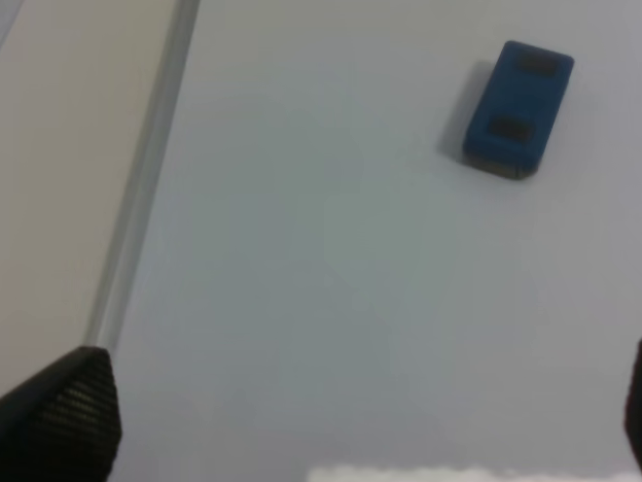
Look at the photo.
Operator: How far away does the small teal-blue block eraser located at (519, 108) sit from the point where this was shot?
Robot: 44.6 centimeters
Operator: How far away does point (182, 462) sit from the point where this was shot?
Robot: 37.5 centimeters
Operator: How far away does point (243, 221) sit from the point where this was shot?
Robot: 44.5 centimeters
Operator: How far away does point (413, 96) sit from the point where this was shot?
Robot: 48.7 centimeters
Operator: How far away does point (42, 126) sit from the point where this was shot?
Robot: 48.9 centimeters
